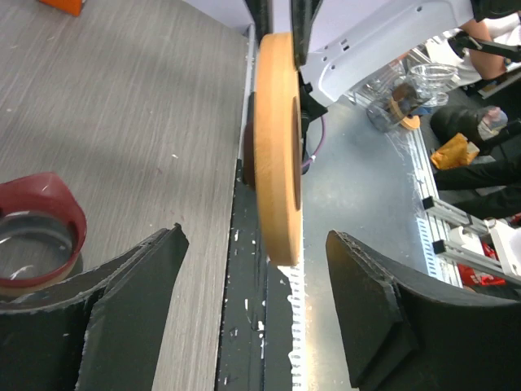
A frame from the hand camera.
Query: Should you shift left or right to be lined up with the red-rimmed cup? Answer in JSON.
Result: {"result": "left"}
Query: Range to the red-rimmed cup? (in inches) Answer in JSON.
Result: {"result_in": 9.2}
